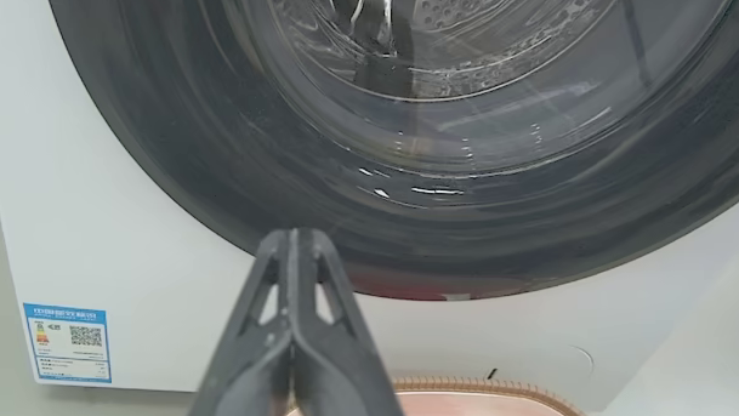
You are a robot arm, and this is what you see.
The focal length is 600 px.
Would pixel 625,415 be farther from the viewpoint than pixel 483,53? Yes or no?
Yes.
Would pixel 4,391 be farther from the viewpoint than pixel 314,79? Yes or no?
Yes.
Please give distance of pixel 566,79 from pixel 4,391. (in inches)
22.3 inches.
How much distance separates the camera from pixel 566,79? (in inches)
17.6 inches.
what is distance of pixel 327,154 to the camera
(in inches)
16.3 inches.
